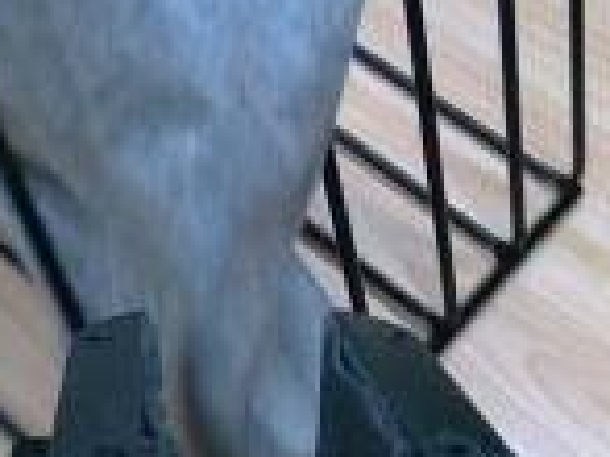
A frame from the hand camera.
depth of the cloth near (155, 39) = 14.0 centimeters
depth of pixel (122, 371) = 8.9 centimeters
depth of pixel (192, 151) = 14.4 centimeters
